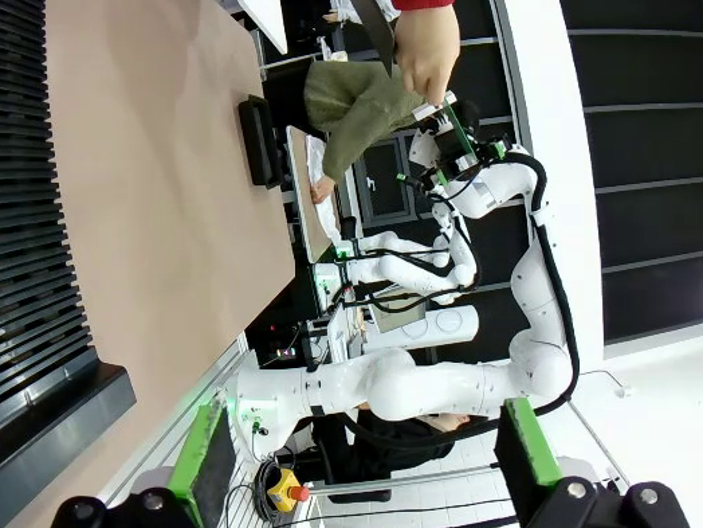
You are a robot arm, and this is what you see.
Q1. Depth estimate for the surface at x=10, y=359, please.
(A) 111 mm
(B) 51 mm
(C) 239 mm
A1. C

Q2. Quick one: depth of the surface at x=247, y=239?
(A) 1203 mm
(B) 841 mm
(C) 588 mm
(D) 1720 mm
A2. B

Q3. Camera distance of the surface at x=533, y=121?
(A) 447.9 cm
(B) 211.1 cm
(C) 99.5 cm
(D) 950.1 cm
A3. A

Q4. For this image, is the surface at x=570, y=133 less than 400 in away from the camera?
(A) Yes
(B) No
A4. A

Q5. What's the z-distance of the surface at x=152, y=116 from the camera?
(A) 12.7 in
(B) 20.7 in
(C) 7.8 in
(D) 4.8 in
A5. B

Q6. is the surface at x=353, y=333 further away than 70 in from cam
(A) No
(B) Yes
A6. B

